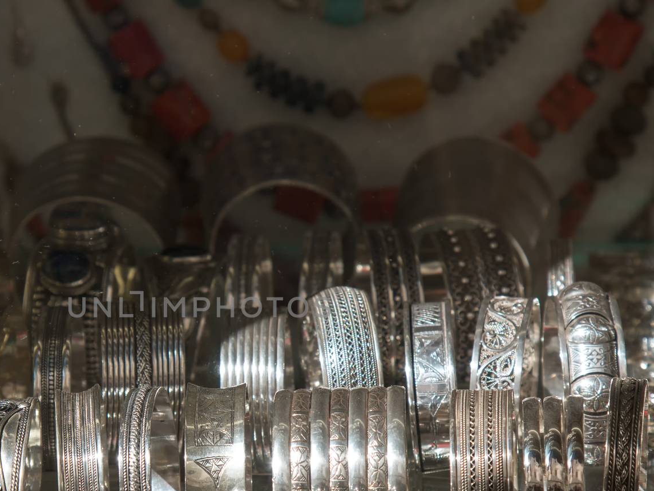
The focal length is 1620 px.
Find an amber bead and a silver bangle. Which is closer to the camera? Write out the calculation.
Amber bead: at (395, 97), depth ≈ 68.7 cm
Silver bangle: at (216, 481), depth ≈ 52.8 cm
Compare the depths: 52.8 < 68.7
Answer: silver bangle
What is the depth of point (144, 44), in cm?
67.9
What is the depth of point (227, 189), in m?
0.68
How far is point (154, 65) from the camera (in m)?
0.68
